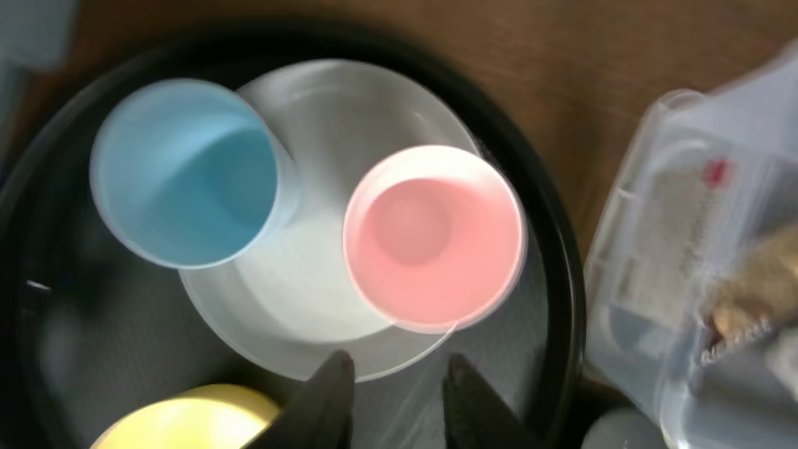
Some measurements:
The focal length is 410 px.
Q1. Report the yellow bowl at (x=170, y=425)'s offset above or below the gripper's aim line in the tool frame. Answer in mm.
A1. 132 millimeters down

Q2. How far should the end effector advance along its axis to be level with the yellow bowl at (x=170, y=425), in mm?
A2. around 90 millimeters

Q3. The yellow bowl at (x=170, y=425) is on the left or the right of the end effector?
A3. left

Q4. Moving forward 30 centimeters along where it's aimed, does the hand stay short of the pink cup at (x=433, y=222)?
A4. no

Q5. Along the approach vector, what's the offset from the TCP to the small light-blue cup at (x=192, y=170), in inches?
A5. around 5.5 inches

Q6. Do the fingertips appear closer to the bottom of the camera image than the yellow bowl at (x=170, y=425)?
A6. no

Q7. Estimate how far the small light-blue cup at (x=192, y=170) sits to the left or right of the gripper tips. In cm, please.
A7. 11.2 centimeters left

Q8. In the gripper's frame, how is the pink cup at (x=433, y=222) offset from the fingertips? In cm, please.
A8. 2.2 centimeters right, 3.3 centimeters down and 15.7 centimeters forward

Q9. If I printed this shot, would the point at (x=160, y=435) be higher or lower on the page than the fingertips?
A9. lower

